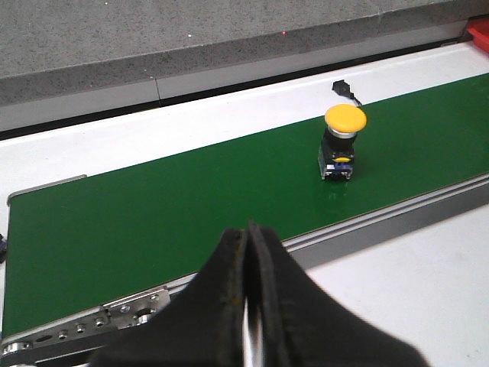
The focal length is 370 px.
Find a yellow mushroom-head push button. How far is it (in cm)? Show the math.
Pixel: (345, 118)
Endpoints: (336, 178), (348, 105)
Size in pixels = sqrt((348 - 336)**2 + (178 - 105)**2) = 74 px
Actual size ~ 7.6 cm
Distance = focal length * actual size / size in pixels = 370 * 7.6 / 74 = 38.0 cm
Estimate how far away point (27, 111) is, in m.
0.529
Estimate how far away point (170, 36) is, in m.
0.552
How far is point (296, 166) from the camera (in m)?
0.407
